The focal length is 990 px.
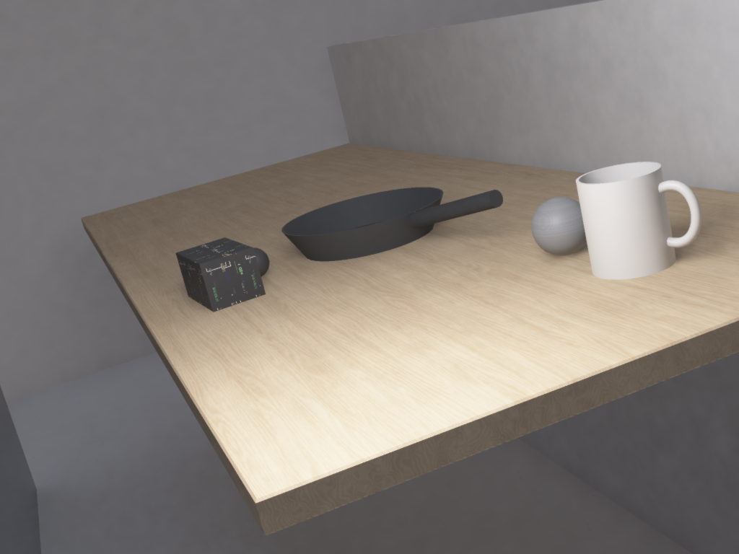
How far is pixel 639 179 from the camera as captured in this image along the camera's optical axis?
3.192ft

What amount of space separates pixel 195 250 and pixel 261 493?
658mm

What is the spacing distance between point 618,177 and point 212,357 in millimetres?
474

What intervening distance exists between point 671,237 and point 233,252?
1.775 feet

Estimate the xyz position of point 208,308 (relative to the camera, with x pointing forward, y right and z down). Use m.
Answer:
(1.274, -0.207, 0.040)

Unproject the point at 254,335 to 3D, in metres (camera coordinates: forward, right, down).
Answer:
(1.113, -0.129, 0.066)

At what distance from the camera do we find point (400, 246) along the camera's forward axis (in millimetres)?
1363

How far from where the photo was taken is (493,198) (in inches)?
47.26

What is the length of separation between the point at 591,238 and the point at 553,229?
88 mm

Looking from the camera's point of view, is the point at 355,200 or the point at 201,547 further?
the point at 201,547

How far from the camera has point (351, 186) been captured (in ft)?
6.383

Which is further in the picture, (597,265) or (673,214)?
(673,214)

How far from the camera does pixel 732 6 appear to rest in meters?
1.147

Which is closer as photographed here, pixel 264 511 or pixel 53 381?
pixel 264 511

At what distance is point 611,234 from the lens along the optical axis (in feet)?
3.258

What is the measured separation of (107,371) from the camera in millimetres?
3380

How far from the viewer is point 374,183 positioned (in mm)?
1913
